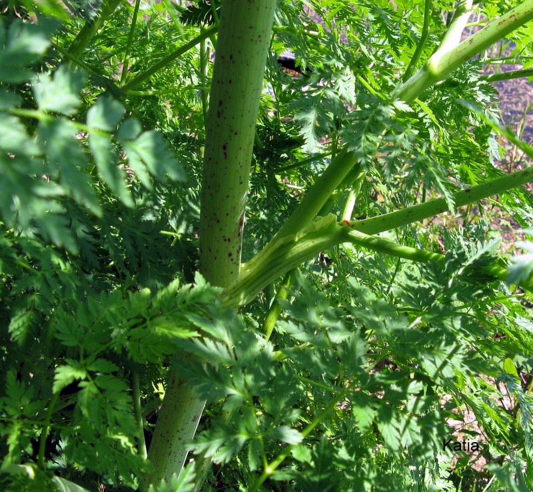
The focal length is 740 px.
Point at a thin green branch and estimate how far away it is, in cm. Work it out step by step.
Pixel: (168, 59)
Edges: (122, 89), (217, 26)
Span in pixels = √((217 - 122)² + (89 - 26)²) = 114 px
Physical span ≈ 8.5 cm
Distance from the camera = focal length × physical span / span in pixels = 740 × 8.5 / 114 = 55.2 cm
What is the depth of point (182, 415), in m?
0.518
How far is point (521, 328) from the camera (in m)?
0.586
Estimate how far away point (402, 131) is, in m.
0.487
